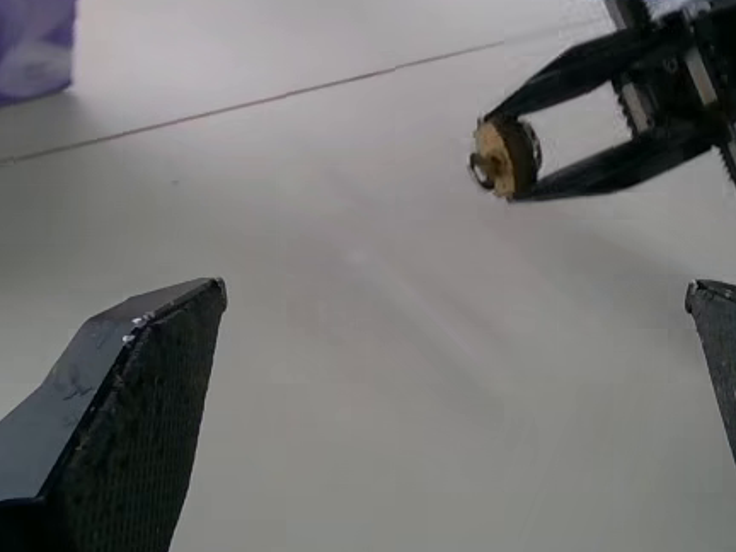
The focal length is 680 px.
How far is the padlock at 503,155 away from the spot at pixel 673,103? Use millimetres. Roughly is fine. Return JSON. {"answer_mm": 76}
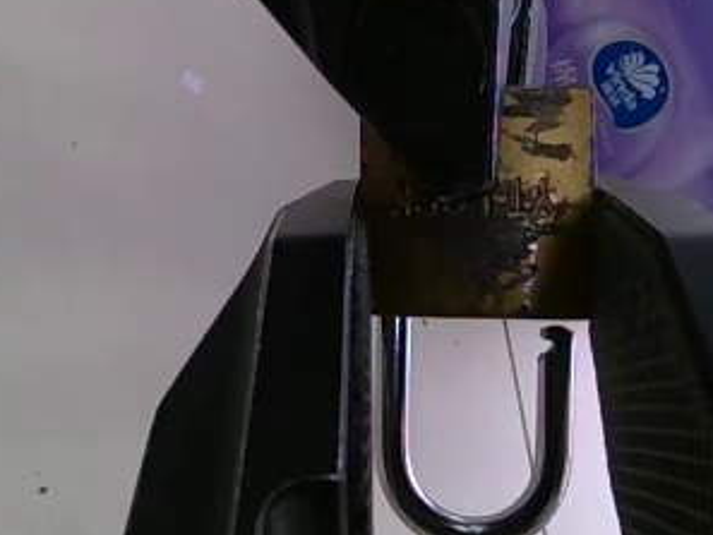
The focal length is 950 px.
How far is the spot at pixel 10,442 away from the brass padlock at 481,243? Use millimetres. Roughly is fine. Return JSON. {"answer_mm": 106}
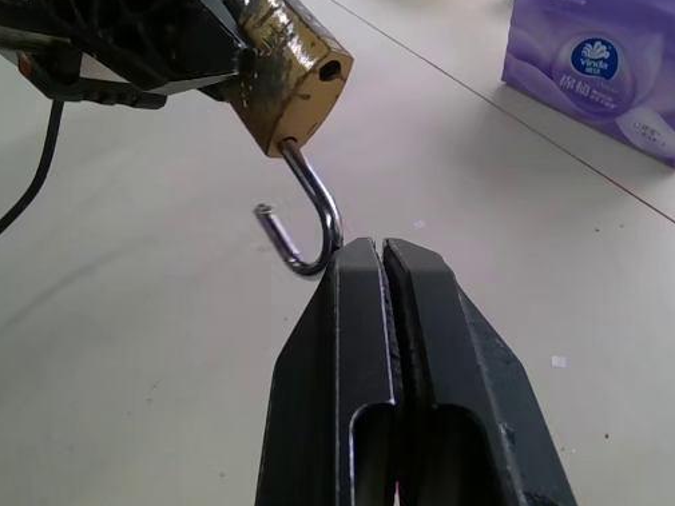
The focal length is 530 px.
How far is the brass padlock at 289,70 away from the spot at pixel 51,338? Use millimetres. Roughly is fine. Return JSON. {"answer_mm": 197}
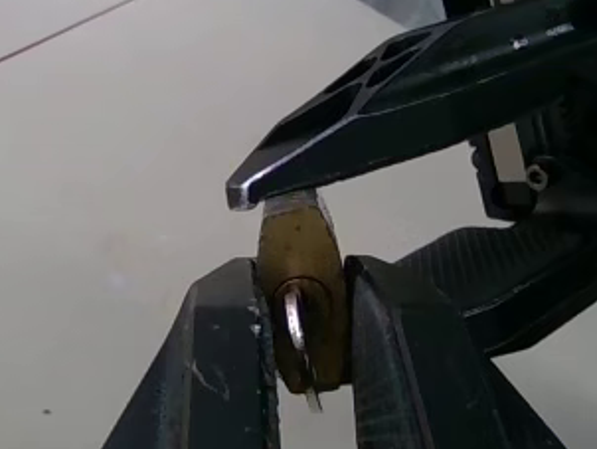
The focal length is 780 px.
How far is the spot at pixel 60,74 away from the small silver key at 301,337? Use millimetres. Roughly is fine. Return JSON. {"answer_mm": 263}
